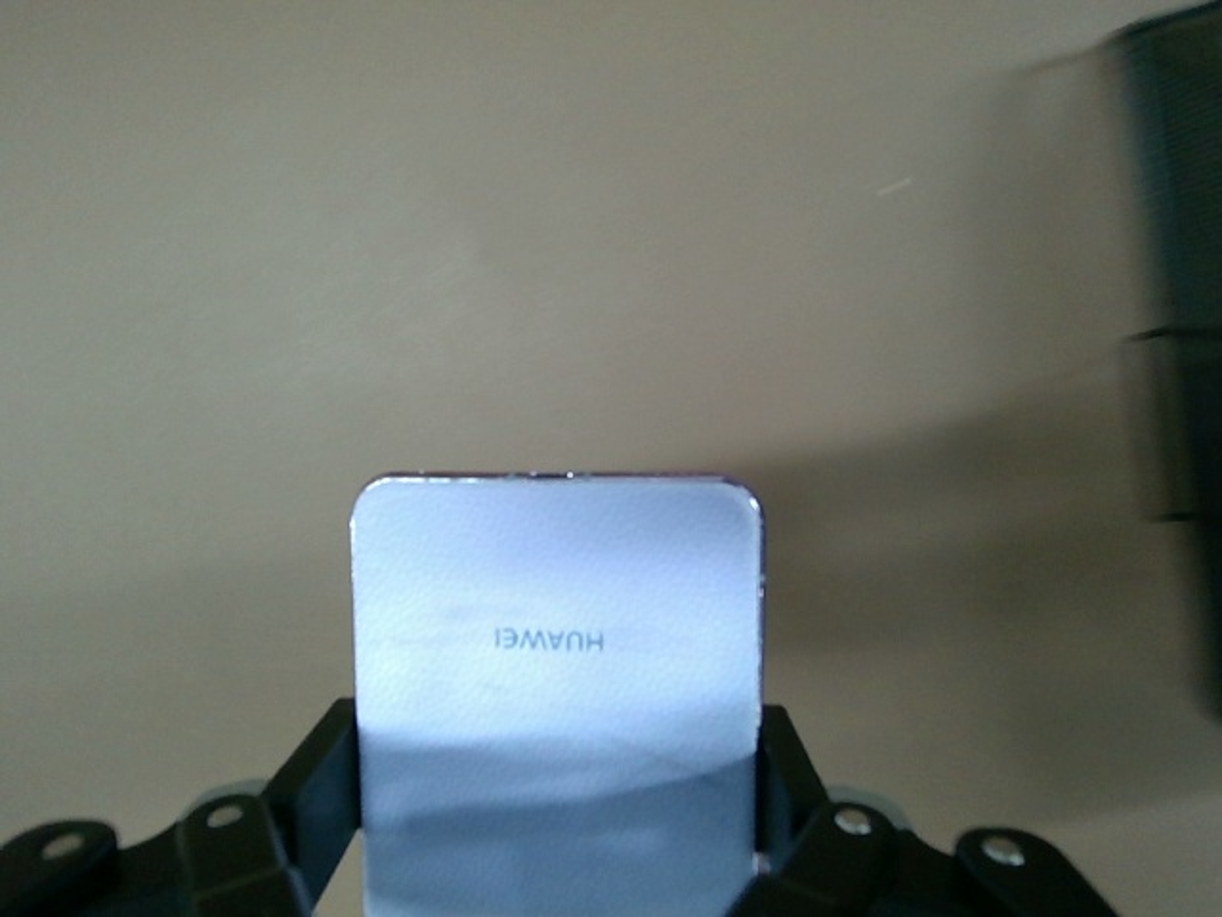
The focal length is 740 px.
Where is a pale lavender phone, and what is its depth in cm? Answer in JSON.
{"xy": [558, 629], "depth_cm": 13.3}
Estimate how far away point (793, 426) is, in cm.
35.2
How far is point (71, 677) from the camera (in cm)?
37.0
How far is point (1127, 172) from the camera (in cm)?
33.3
